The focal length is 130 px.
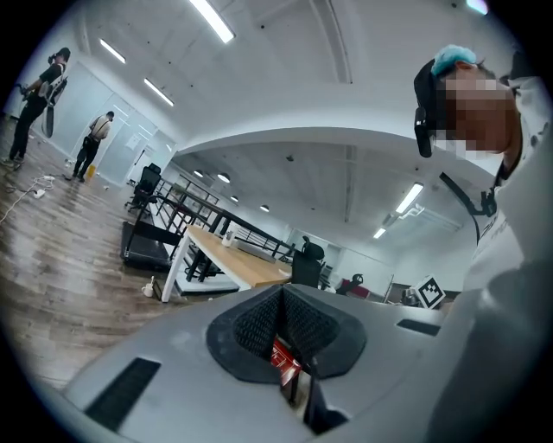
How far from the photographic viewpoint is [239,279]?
588 millimetres

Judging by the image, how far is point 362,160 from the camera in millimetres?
2529

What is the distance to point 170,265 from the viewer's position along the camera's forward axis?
1177mm

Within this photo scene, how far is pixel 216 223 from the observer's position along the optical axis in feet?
4.365

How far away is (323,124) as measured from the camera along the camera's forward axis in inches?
43.89

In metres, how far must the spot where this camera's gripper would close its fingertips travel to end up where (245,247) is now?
1.089

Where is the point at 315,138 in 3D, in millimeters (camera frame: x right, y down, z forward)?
(402, -894, 1263)

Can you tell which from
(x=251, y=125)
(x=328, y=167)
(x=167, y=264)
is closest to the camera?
(x=167, y=264)

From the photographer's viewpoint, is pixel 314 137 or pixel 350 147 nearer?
pixel 314 137

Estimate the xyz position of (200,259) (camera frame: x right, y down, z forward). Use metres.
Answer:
(-0.855, 0.426, 1.262)

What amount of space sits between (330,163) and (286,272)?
3.079 m

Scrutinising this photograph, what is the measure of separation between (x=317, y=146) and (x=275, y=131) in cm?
185.3

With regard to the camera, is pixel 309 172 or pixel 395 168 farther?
pixel 309 172

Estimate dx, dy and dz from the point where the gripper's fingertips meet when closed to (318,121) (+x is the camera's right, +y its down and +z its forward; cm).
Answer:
(41.4, -110.7, 106.5)

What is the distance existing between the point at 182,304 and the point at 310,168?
406.8 cm

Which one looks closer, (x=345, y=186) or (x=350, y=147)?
(x=350, y=147)

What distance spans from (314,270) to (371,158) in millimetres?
2744

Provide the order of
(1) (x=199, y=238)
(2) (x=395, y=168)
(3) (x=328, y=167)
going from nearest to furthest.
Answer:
(1) (x=199, y=238) → (2) (x=395, y=168) → (3) (x=328, y=167)

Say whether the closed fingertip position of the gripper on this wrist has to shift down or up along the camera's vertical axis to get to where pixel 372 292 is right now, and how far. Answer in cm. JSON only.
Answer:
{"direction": "down", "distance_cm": 283.7}

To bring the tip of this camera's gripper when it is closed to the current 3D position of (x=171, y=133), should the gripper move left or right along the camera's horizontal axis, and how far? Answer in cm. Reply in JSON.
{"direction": "left", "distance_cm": 376.2}

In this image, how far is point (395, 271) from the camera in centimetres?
411.6

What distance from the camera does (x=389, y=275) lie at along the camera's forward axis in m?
4.159

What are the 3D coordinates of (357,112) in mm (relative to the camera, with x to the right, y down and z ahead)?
(843, -1162, 1040)

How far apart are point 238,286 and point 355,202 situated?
13.823 ft

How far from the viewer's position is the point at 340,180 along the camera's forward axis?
11.380 feet

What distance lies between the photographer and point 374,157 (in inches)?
89.07

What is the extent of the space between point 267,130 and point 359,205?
394.0 cm
